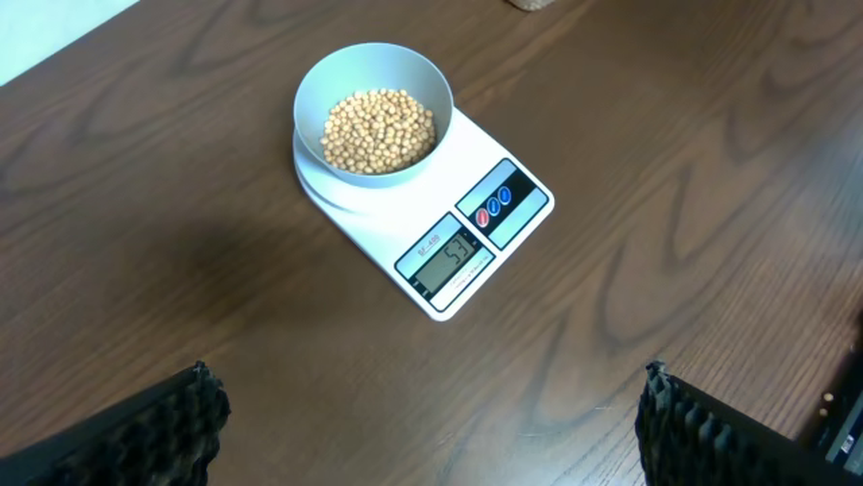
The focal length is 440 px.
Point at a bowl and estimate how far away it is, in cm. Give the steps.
Location: (367, 66)
Edges: (302, 79), (440, 144)
Size in pixels = sqrt((440 - 302)^2 + (144 - 79)^2) = 153 px
Actual size ≈ 11.7 cm
Depth = focal length * actual size / size in pixels = 440 * 11.7 / 153 = 33.6 cm
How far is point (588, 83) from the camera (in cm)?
44.7
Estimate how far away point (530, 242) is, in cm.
38.8
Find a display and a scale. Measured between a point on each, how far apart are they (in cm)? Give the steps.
Display: pixel (456, 251), depth ≈ 36.4 cm
Scale: pixel (438, 227), depth ≈ 36.6 cm
Difference in the image plane ≈ 2.5 cm
Depth difference = 36.6 - 36.4 = 0.2 cm
Total distance = sqrt(difference in the image plane^2 + depth difference^2) = sqrt(2.5^2 + 0.2^2) = 2.5 cm
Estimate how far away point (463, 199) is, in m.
0.375
